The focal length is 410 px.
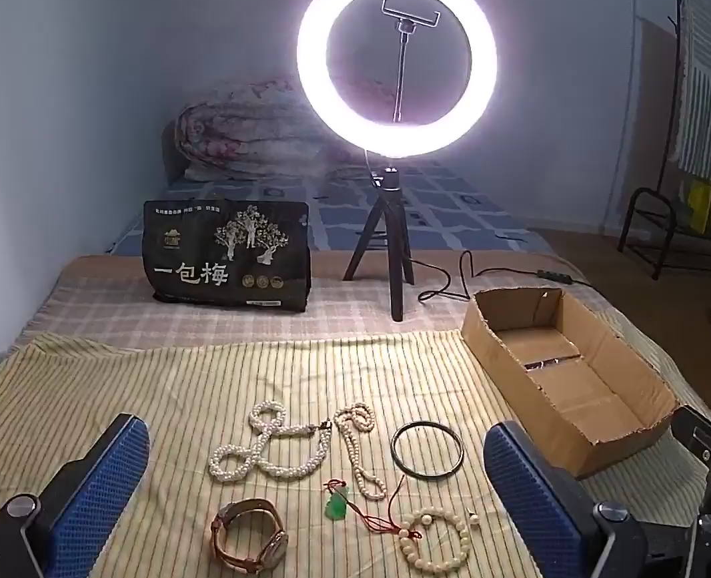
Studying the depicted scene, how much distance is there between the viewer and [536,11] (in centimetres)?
148.4

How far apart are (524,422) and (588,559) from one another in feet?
1.194

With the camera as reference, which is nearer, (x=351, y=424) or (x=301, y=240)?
(x=351, y=424)

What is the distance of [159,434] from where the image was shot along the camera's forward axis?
342mm

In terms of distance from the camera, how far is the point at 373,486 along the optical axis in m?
0.324

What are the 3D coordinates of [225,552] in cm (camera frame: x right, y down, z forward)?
(-8.8, 18.9, 23.9)

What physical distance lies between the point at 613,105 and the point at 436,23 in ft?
6.512

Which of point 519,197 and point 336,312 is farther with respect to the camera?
point 519,197

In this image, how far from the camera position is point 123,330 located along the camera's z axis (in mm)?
478

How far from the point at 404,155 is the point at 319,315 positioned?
0.801 ft

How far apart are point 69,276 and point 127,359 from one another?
0.927 feet

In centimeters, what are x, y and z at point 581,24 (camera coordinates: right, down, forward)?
(117.7, -132.3, 151.7)

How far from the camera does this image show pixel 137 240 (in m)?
0.784

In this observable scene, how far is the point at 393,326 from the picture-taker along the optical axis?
545 mm

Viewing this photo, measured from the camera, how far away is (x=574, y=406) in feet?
1.353

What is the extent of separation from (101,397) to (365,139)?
436 mm

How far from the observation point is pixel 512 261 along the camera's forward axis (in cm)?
77.4

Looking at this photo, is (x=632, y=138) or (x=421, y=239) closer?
(x=421, y=239)

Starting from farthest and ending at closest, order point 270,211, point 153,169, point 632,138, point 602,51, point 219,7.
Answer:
point 632,138
point 602,51
point 219,7
point 153,169
point 270,211

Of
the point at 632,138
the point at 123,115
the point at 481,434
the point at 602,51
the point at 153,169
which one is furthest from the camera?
the point at 632,138

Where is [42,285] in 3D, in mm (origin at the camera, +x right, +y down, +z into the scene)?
(-492, -10, 513)

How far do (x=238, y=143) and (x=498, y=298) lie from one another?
961mm

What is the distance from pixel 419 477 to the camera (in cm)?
33.4
